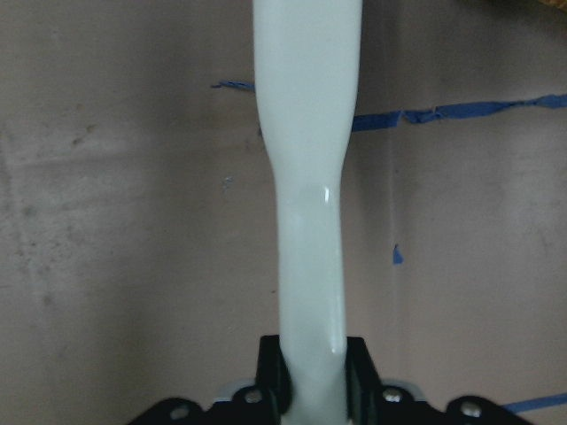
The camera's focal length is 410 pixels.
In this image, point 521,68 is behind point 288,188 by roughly 128 mm.
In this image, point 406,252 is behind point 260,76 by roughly 143 mm.
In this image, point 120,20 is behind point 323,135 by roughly 96 mm.
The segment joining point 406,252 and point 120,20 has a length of 241 mm.
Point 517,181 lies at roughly 295 mm from the camera.
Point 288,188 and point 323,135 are 23 mm apart.
